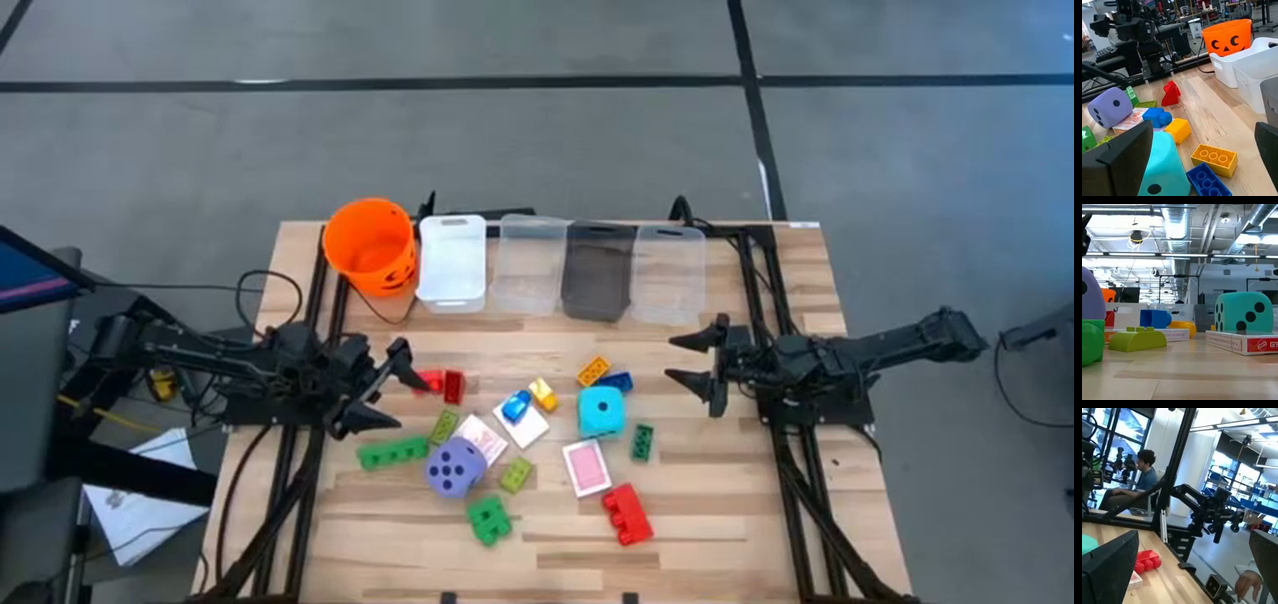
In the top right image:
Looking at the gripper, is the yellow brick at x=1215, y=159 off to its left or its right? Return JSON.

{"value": "right"}

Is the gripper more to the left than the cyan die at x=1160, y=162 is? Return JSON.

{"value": false}

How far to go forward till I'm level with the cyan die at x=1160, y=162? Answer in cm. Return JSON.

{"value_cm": 6.6}

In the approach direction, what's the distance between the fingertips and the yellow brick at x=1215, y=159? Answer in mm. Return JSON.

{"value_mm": 122}

